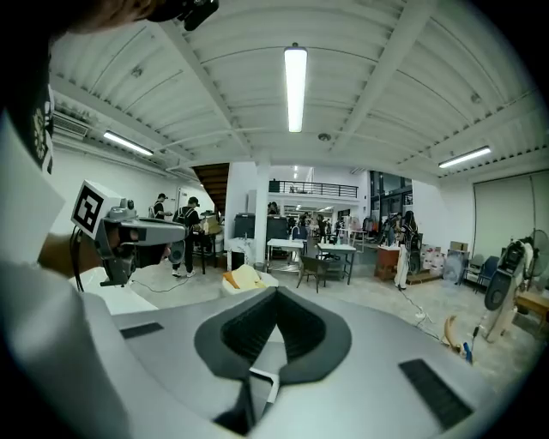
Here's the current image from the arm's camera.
Operator: What is the true 3D distance from pixel <165, 141> to pixel <297, 147>?
A. 49 cm B. 90 cm C. 165 cm D. 302 cm
Robot: D. 302 cm
Operator: How far is pixel <297, 147> from me, looking through this camera?
A. 183 cm B. 271 cm
Robot: B. 271 cm
Operator: Depth to pixel <229, 282>, please.
A. 179 cm B. 302 cm
Robot: A. 179 cm
Operator: Let me know the depth of pixel <310, 261>.
A. 211 cm B. 390 cm
Robot: A. 211 cm
Operator: I need the actual distance from pixel <229, 282> to pixel <237, 145>, not the on-screen one.
A. 284 cm B. 173 cm
Robot: A. 284 cm
Operator: Does pixel <237, 145> or pixel <188, 251> sit farther from the camera?
A. pixel <237, 145> B. pixel <188, 251>
Robot: A. pixel <237, 145>
Operator: how far away is pixel <165, 141> from the camera in this shot
A. 210 cm B. 458 cm C. 96 cm D. 999 cm
Robot: A. 210 cm
